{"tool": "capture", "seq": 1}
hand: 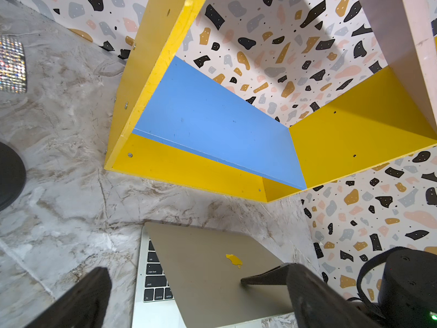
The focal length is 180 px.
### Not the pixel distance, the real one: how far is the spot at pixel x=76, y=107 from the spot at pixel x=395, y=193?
~956mm

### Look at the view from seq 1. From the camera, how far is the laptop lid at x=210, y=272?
~271mm

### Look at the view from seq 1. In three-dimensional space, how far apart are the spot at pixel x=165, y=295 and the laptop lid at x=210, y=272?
~113mm

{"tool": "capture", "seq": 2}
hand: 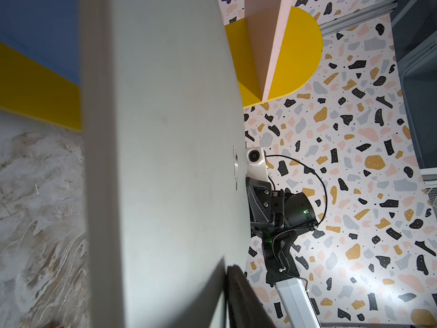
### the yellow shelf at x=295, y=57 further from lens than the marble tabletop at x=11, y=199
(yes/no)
yes

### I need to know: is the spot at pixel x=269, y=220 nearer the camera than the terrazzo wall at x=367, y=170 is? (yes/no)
yes

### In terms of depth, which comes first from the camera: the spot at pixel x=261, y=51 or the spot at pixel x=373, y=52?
the spot at pixel x=261, y=51

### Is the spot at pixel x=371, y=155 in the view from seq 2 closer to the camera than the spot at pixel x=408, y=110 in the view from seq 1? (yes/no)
no

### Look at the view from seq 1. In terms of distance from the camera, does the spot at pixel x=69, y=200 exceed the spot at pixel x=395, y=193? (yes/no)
no

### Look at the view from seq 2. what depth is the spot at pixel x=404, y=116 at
~736mm

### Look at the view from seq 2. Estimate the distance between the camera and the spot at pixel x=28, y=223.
~243mm

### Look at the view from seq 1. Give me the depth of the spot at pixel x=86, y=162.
~314mm

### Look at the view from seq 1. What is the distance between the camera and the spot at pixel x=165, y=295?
~313mm

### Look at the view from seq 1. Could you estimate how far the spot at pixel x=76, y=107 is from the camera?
~341mm

